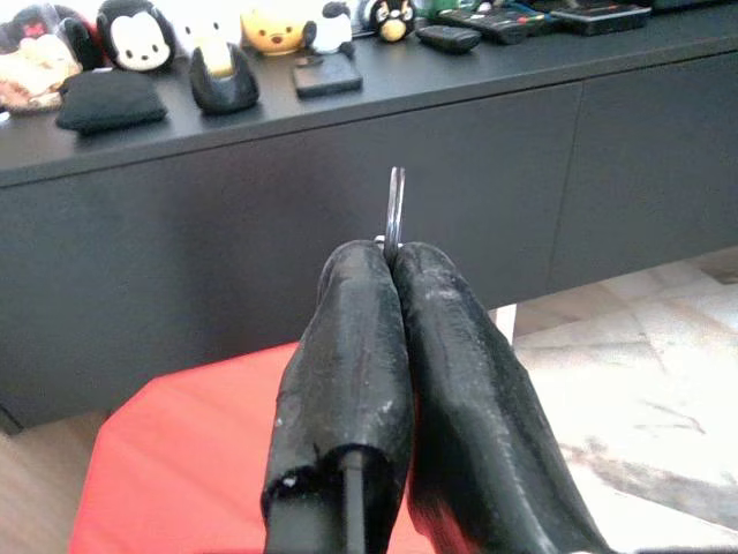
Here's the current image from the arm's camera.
lens-to-point (65, 66) distance = 581 mm.
point (421, 359)/point (633, 431) farther from lens = Point (633, 431).
est. distance point (421, 359) to point (105, 302) = 547 mm.
point (457, 296) camera depth = 70 mm.
point (105, 302) vs point (610, 406) farther = Point (610, 406).
point (436, 326) distance from viewpoint = 65 mm.
